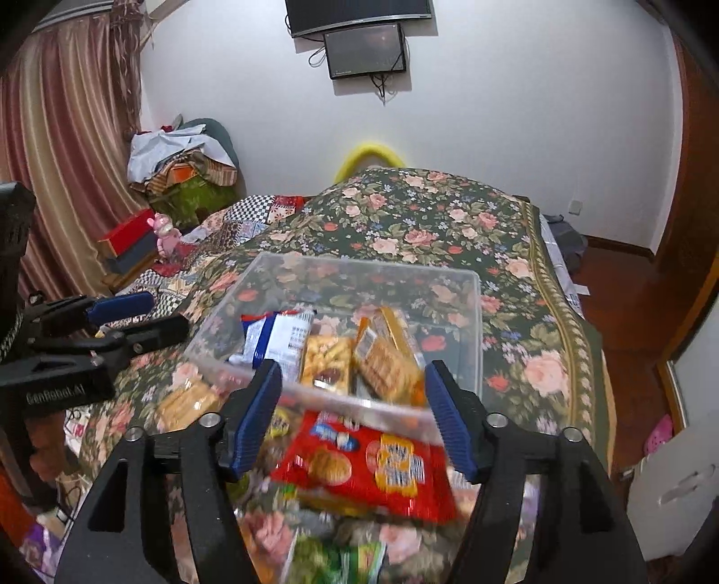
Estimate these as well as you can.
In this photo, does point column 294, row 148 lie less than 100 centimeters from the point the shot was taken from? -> no
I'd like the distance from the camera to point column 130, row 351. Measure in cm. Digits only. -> 10.4
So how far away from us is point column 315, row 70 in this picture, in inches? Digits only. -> 43.5
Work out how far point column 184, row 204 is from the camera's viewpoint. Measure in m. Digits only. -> 1.318
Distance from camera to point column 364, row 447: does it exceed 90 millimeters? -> yes
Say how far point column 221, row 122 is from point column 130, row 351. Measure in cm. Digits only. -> 188.5
